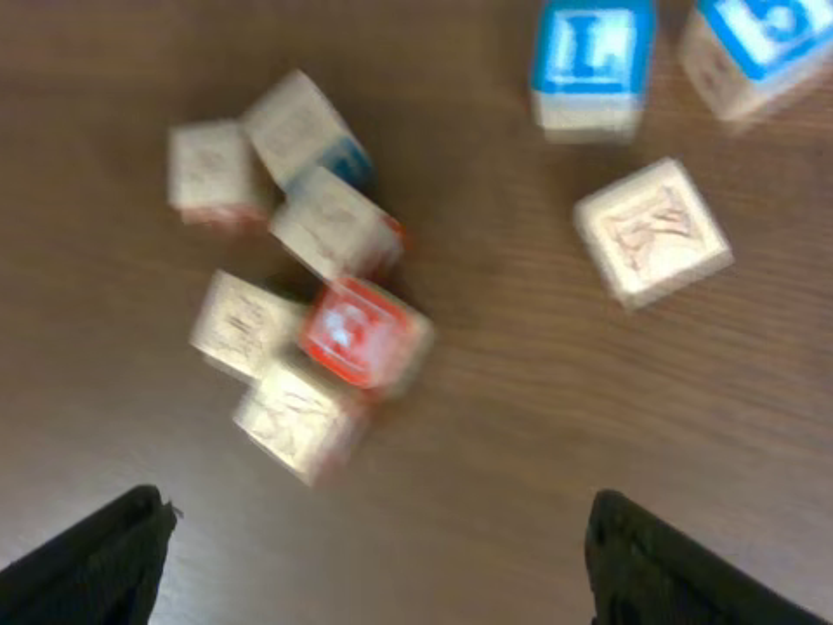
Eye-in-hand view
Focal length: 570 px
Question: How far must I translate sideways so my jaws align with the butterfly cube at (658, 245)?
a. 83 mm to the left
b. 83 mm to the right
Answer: b.

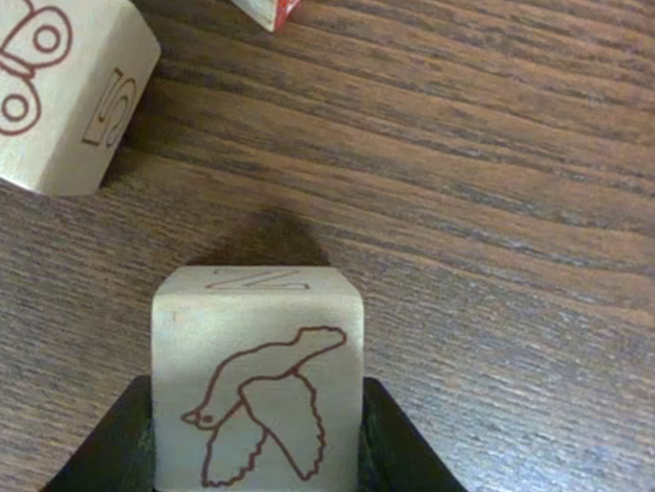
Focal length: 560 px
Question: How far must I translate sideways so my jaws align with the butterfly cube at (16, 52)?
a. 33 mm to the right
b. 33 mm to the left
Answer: b.

